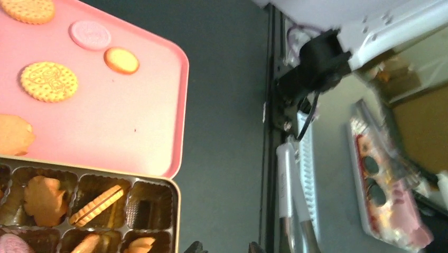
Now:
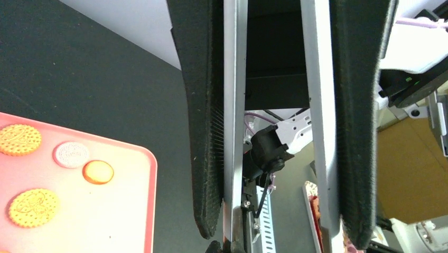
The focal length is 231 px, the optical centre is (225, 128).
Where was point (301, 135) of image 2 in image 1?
[373, 39]
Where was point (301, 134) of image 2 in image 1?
[374, 39]
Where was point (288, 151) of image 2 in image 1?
[350, 60]
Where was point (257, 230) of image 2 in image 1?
[297, 156]
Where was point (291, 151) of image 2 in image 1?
[354, 62]
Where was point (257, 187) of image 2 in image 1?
[297, 113]
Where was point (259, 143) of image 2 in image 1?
[313, 50]
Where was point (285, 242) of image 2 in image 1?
[324, 174]
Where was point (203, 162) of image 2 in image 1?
moved
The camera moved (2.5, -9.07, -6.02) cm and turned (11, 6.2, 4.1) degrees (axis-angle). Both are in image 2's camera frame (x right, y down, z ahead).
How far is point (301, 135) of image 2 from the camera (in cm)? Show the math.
Match in image 1: (373, 39)
Lens distortion: small
Without the rotation = (373, 39) rotated by (-11, -6.2, -4.1) degrees = (329, 82)
Parallax in y = 82 - 135 = -53 px
Pixels from centre = 82 - 128 = -46 px
Depth = (focal length * move down - pixels from centre * move ahead) / parallax = (231 * (-9.07) - (-46) * (-6.02)) / (-53) = (-2095.17 - 276.92) / (-53) = -2372.09 / (-53) = 44.8 cm
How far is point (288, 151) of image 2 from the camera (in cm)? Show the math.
Match in image 1: (350, 60)
Lens distortion: small
Without the rotation = (350, 60) rotated by (-11, -6.2, -4.1) degrees = (312, 101)
Parallax in y = 101 - 151 = -50 px
Pixels from centre = 101 - 128 = -27 px
Depth = (focal length * move down - pixels from centre * move ahead) / parallax = (231 * (-9.07) - (-27) * (-6.02)) / (-50) = (-2095.17 - 162.54) / (-50) = -2257.71 / (-50) = 45.2 cm
